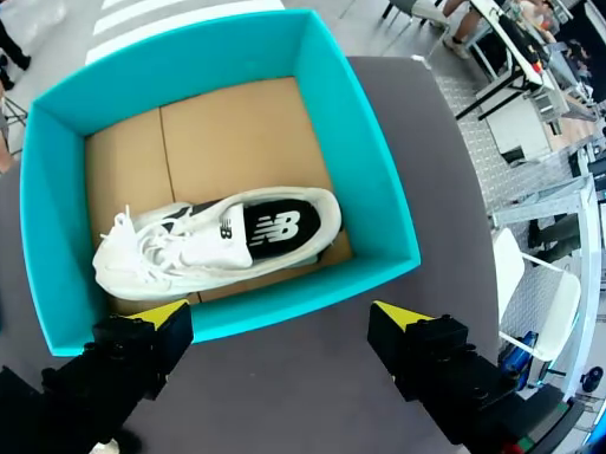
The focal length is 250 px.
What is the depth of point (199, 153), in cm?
31.5
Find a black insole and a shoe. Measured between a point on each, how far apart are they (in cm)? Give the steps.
Black insole: at (279, 226), depth ≈ 27.2 cm
Shoe: at (178, 250), depth ≈ 21.2 cm
Difference in the image plane ≈ 9.3 cm
Depth difference = 27.2 - 21.2 = 6.0 cm
Total distance = √(difference in the image plane² + depth difference²) = √(9.3² + 6.0²) = 11.1 cm
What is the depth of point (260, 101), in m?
0.334
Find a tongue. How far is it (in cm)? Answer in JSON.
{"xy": [219, 244], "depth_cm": 20.3}
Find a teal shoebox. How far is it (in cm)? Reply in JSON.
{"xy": [184, 63], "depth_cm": 24.7}
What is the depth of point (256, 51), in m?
0.268
